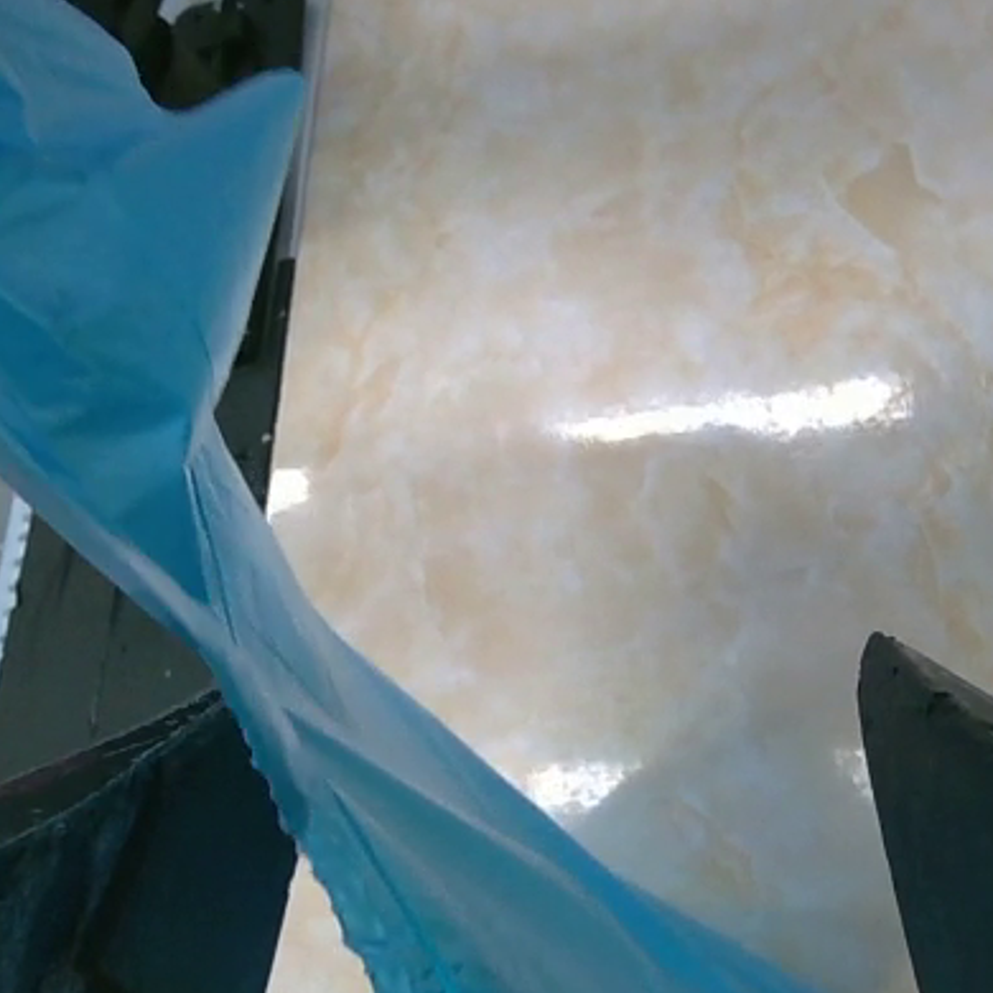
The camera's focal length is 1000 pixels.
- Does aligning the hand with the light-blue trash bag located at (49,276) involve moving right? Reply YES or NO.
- NO.
